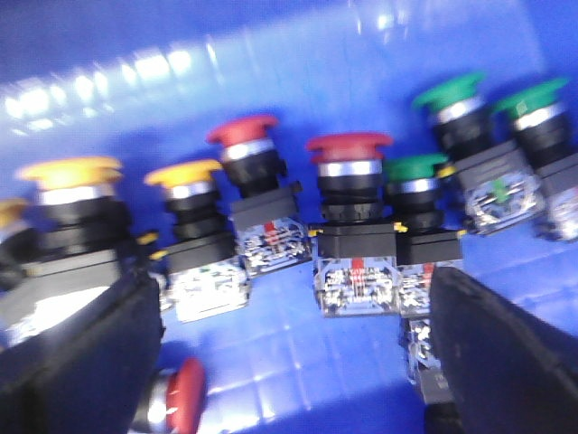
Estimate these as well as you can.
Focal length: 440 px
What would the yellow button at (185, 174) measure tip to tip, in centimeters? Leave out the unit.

3.7

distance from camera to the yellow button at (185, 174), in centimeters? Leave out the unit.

21.2

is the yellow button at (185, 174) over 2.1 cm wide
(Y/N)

N

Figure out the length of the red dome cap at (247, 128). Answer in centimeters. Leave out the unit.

3.6

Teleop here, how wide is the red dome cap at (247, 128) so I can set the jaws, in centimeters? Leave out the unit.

1.1

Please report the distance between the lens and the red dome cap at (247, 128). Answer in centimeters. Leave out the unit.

21.5

